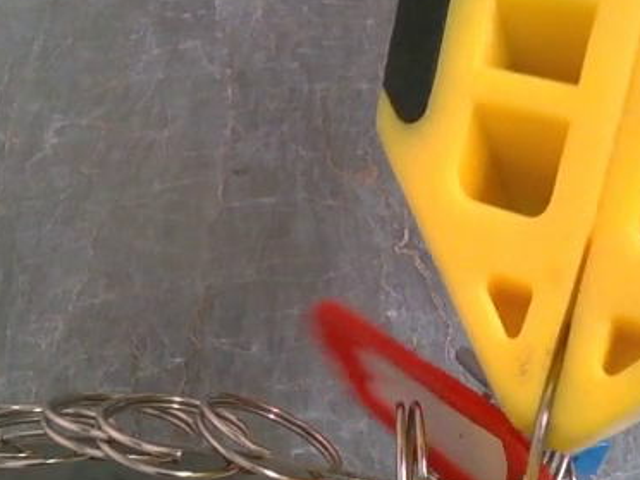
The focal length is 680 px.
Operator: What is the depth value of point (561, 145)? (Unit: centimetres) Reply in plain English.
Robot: It's about 6.7 centimetres away.
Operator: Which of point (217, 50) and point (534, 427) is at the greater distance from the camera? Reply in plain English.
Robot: That would be point (217, 50).
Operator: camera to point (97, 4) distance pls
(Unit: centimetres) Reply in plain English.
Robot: That's 42.6 centimetres.
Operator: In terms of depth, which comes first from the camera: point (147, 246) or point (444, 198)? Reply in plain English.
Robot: Point (444, 198).
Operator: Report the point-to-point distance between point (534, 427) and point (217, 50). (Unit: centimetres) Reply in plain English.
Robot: Around 36.2 centimetres.
